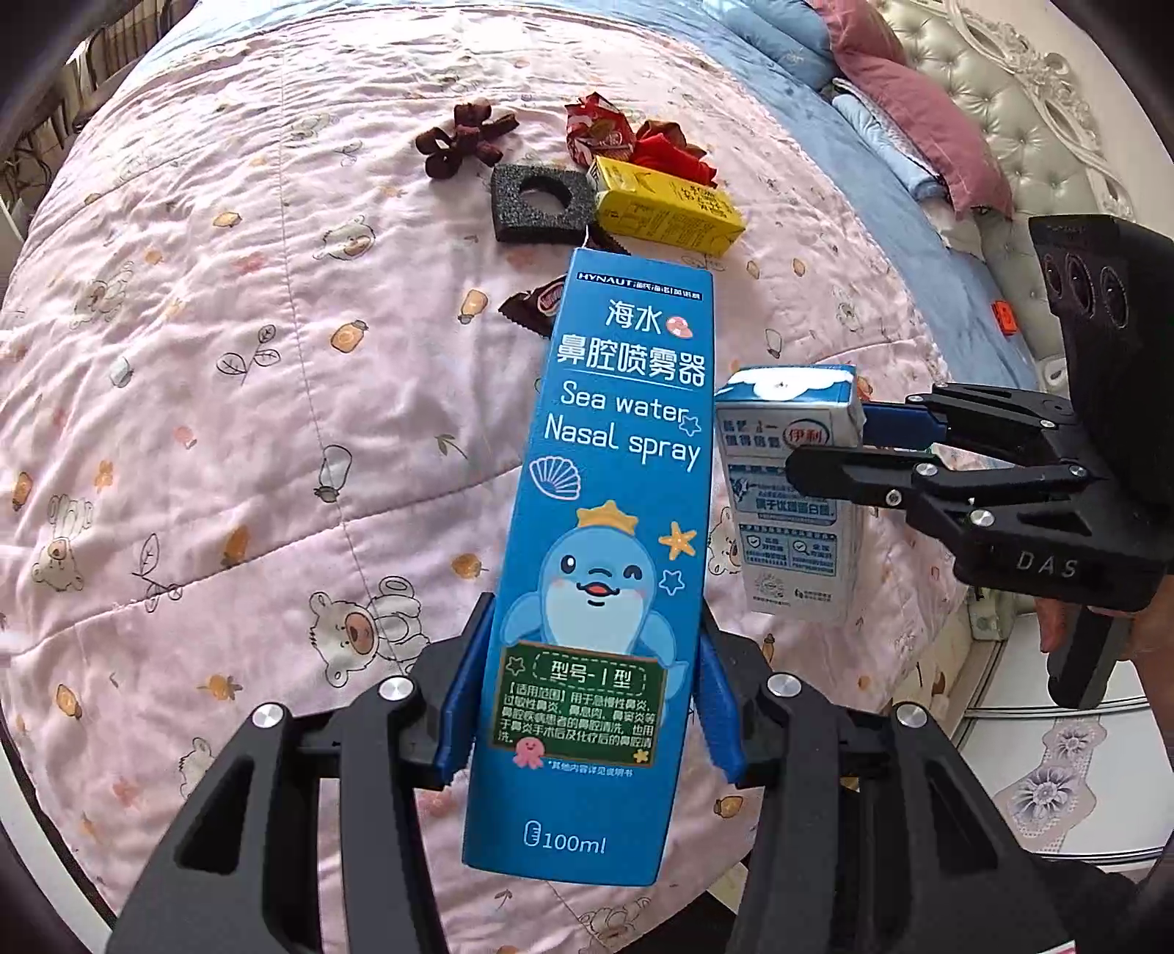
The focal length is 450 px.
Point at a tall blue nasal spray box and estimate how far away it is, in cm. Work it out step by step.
Pixel: (617, 456)
Opposite edges: (505, 555), (703, 584)
Span in the image = √((703 - 505)² + (584 - 555)²) = 200 px
Actual span ≈ 4.5 cm
Depth = focal length × actual span / span in the image = 450 × 4.5 / 200 = 10.1 cm
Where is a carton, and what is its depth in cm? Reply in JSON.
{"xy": [789, 529], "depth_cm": 16.8}
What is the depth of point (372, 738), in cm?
6.1
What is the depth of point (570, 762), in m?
0.083
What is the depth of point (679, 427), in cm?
11.0
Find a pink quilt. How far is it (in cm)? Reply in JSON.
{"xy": [221, 441], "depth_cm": 16.5}
